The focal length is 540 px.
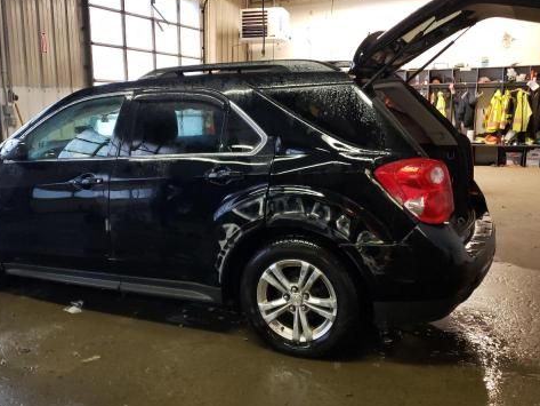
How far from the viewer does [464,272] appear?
261 centimetres

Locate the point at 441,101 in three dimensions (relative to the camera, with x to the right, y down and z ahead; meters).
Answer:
(3.87, -2.30, 12.47)

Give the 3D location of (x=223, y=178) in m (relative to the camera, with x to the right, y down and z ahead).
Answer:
(-0.25, -0.13, 2.83)

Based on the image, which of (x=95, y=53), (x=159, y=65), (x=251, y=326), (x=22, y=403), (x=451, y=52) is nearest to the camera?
(x=22, y=403)

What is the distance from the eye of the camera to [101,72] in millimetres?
9047

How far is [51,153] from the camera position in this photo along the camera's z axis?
11.2ft

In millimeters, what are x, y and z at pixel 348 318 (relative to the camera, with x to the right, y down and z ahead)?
(388, 571, 2681)

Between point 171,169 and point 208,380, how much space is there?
44.7 inches

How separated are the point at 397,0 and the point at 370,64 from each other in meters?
11.1

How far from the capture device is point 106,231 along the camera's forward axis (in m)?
3.17

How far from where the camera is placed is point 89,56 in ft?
28.2

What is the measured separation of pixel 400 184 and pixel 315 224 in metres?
0.44

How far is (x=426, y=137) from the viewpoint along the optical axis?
340cm

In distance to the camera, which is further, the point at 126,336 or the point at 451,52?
the point at 451,52

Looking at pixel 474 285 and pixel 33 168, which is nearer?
pixel 474 285

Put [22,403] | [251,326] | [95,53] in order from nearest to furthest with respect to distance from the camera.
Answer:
[22,403], [251,326], [95,53]

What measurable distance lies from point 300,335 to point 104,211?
4.46ft

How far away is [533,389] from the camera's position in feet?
8.48

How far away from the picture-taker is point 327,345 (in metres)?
2.76

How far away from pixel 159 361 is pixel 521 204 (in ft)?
20.2

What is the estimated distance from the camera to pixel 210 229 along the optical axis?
2.88m

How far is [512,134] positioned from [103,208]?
10.8m

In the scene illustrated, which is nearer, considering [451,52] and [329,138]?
[329,138]
